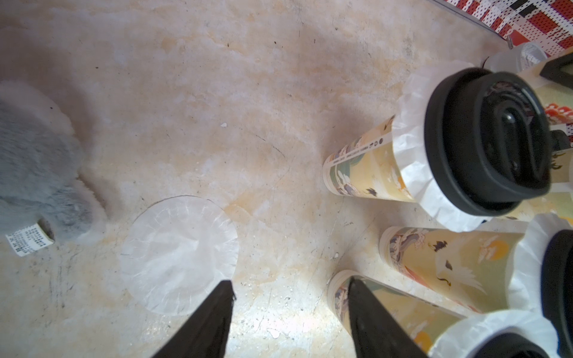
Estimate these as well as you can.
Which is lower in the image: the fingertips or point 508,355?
Point 508,355 is lower in the image.
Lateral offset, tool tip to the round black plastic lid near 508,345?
4.8 in right to line up with the round black plastic lid near 508,345.
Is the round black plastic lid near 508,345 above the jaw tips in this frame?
No.
